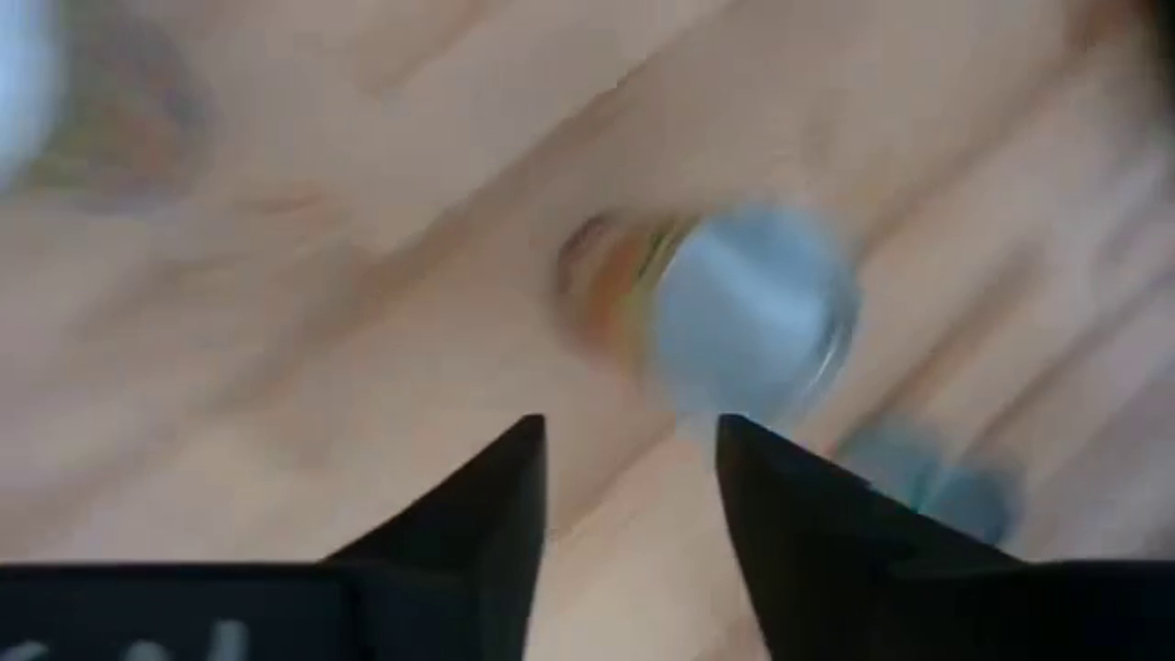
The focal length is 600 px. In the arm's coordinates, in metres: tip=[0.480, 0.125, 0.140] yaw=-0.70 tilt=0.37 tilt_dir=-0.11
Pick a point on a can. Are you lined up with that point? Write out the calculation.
Can: at (707, 294)
Spot straight below the gripper: (504, 327)
Error right in the image ~ 0.093 m
Error up in the image ~ 0.011 m
Image right, in the arm's axes = (cos(yaw), sin(yaw)) = (cos(-0.70), sin(-0.70)) = (0.765, -0.644)
Image up, in the arm's axes = (-sin(yaw), cos(yaw)) = (0.644, 0.765)
Move = error right * image right + error up * image up = 0.093 * (0.765, -0.644) + 0.011 * (0.644, 0.765) = (0.078, -0.051) m
New position = tip + move = (0.480, 0.125) + (0.078, -0.051) = (0.558, 0.074) m
Distance to move = sqrt(0.078**2 + (-0.051)**2) = 0.093 m
Lined up (within 0.02 m)? 0.093 >= 0.02, so no
